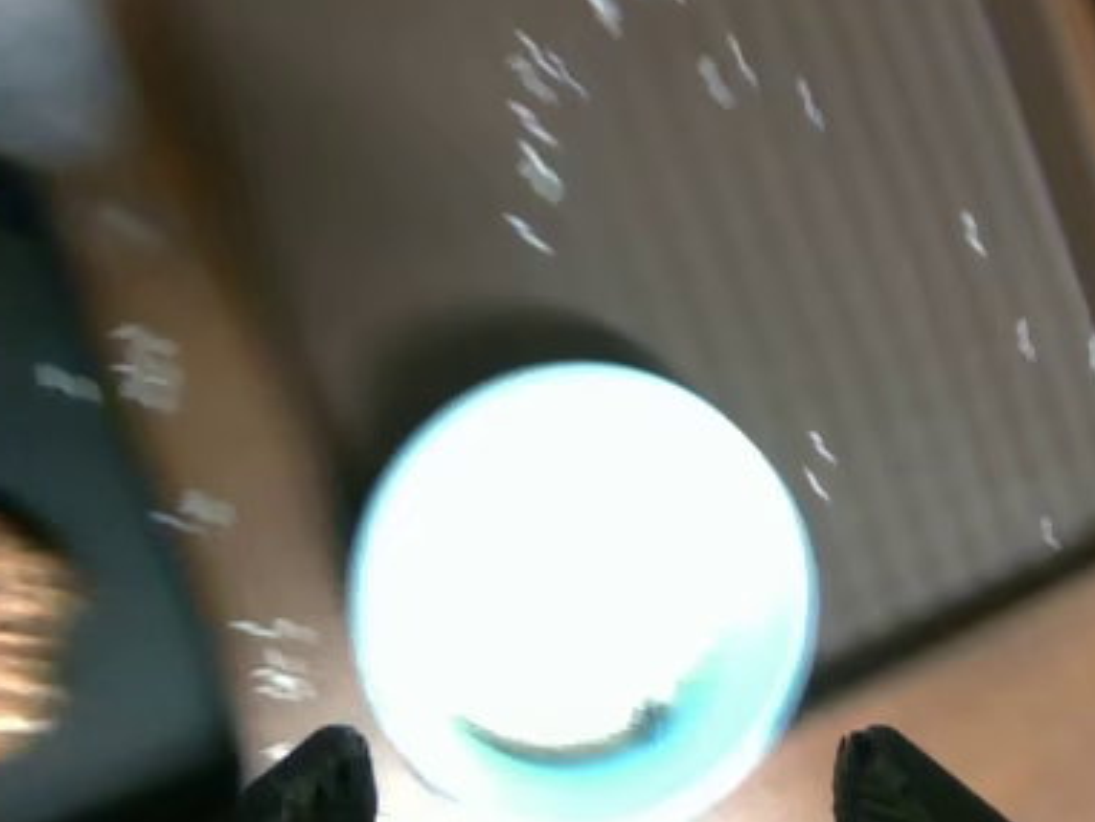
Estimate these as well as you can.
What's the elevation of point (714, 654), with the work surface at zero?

2.2 centimeters

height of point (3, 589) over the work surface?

2.0 centimeters

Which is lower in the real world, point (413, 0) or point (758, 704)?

Point (413, 0)

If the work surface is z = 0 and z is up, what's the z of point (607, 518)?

1.9 centimeters

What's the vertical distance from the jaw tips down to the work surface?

19.0 centimeters

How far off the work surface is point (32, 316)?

0.0 centimeters

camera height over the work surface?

28.4 centimeters

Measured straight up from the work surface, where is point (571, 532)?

1.6 centimeters

